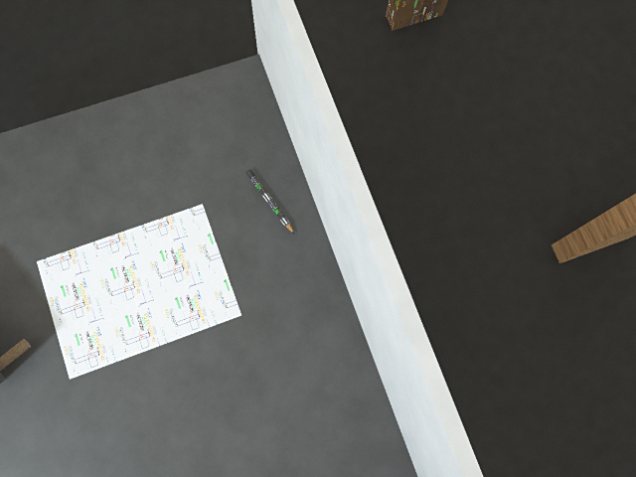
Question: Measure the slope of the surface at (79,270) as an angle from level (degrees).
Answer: ~0°.

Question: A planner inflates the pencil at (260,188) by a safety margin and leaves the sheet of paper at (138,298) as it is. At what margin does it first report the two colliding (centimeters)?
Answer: ~9.5 centimetres.

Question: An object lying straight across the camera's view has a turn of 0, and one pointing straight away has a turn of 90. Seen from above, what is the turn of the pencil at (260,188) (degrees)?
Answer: ~54°.

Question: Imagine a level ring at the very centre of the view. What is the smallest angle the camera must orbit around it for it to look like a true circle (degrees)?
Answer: ~14°.

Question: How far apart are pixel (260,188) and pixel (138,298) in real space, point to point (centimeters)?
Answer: ~28.2 centimetres.

